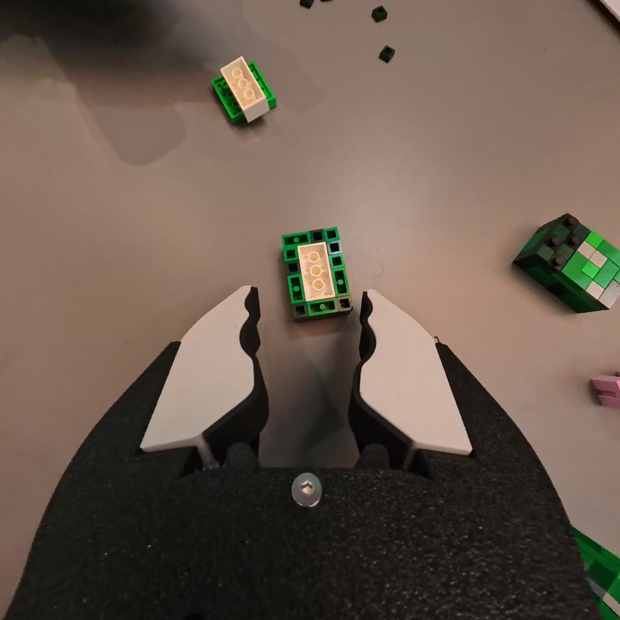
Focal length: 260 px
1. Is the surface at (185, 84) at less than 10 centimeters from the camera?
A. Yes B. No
B. No
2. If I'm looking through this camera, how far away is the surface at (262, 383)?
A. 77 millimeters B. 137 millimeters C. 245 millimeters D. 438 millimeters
A. 77 millimeters
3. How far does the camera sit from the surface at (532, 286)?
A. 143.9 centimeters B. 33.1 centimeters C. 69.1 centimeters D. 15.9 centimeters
D. 15.9 centimeters
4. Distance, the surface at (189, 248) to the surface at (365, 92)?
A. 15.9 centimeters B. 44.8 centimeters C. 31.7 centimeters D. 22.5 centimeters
A. 15.9 centimeters
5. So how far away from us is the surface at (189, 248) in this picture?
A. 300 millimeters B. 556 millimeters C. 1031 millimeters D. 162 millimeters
D. 162 millimeters
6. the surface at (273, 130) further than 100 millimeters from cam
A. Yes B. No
A. Yes
